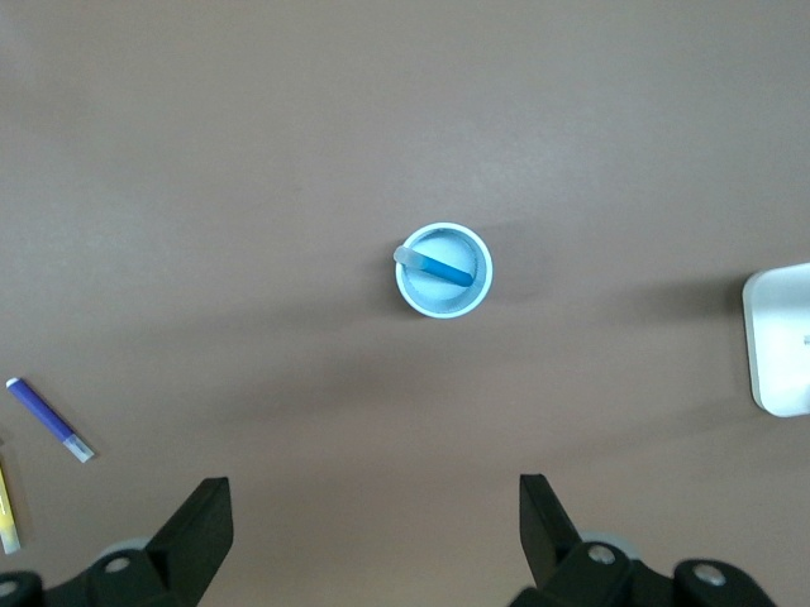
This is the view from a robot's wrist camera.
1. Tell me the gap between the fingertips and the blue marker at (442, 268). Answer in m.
0.375 m
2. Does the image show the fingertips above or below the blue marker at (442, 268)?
below
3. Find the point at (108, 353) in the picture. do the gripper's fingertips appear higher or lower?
lower
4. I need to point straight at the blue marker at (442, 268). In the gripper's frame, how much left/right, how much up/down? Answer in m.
0.051 m right, then 0.057 m up
